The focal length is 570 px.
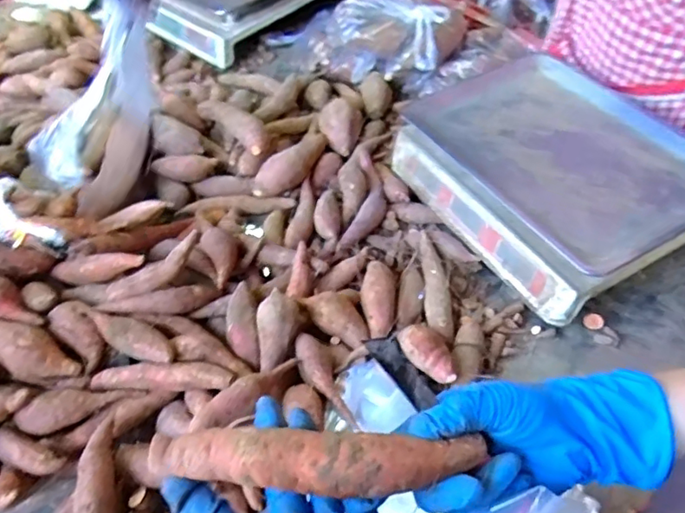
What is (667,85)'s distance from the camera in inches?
27.60

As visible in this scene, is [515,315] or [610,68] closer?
[515,315]

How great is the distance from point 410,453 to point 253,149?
0.54m

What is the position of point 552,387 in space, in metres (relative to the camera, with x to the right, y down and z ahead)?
(0.129, 0.081, 0.351)

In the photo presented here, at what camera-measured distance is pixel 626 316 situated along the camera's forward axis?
63.3 centimetres

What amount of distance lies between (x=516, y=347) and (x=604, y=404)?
0.899 feet

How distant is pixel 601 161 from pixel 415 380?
45.2 cm

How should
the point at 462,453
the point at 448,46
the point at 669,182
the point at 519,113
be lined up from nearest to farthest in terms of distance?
the point at 462,453
the point at 669,182
the point at 519,113
the point at 448,46

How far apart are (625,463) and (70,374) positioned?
48.5cm

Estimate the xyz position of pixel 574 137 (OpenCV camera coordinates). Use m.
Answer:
(0.288, -0.148, 0.707)

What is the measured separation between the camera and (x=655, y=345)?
607 mm

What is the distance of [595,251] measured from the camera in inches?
22.59

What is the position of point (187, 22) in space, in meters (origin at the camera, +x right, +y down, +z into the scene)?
(-0.282, -0.427, 1.028)

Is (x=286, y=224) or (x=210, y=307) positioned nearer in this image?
(x=210, y=307)

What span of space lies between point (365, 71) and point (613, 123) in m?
0.39

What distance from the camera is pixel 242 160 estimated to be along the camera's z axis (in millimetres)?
783

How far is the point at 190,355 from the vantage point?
0.56m

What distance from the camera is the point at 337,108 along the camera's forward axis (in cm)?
82.5

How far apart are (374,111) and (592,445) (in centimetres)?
64.5

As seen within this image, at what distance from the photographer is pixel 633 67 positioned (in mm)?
720

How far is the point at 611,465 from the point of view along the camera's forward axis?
13.33 inches

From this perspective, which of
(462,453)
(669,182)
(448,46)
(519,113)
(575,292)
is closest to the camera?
(462,453)

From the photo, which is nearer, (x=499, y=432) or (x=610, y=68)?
(x=499, y=432)
